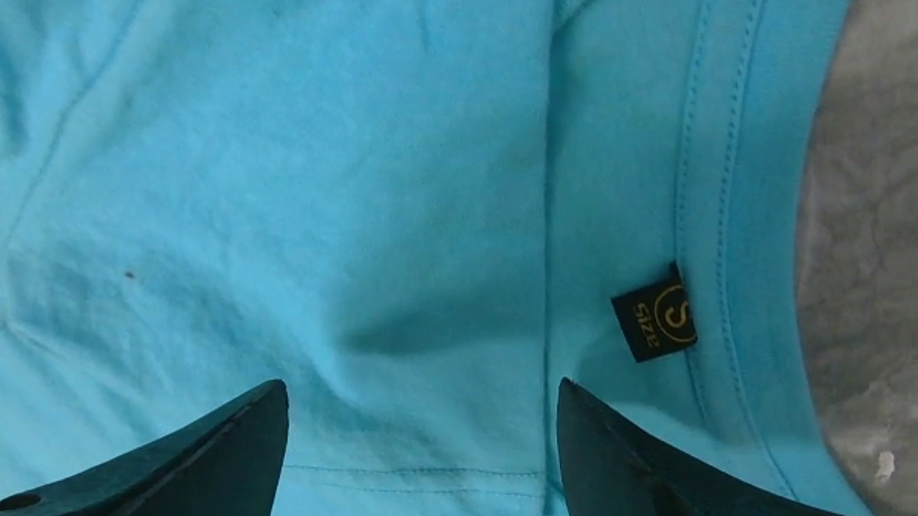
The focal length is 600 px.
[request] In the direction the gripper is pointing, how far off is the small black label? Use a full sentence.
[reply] Only counting the approach direction, the small black label is forward of the fingertip plane by 0.7 cm.
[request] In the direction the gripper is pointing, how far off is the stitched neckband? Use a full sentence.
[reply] Only counting the approach direction, the stitched neckband is forward of the fingertip plane by 1.7 cm.
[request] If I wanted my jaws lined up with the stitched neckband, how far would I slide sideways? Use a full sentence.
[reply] I need to move sideways to line up with the stitched neckband, and the move is 6.6 cm right.
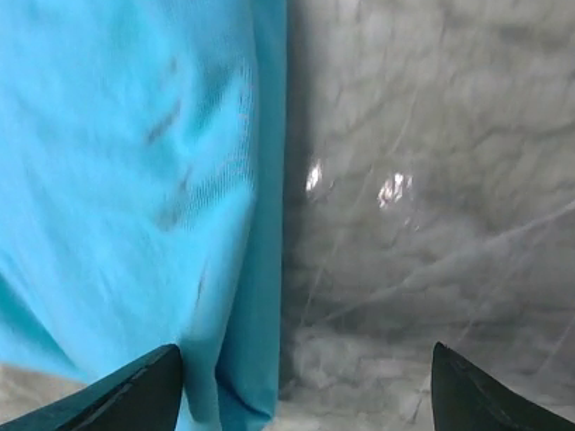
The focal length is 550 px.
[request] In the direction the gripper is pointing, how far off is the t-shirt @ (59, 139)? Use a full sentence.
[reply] Only counting the approach direction, the t-shirt @ (59, 139) is forward of the fingertip plane by 4.2 cm.
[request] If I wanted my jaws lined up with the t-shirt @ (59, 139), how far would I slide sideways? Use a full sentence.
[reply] I need to move sideways to line up with the t-shirt @ (59, 139), and the move is 6.5 cm left.
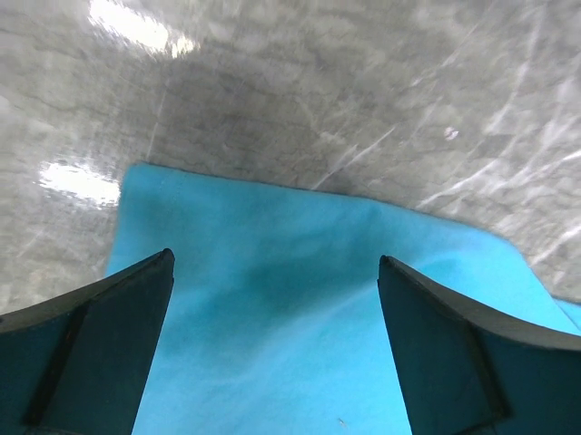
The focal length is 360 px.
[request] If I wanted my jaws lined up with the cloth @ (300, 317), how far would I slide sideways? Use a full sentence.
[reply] I need to move sideways to line up with the cloth @ (300, 317), and the move is 1.2 cm right.
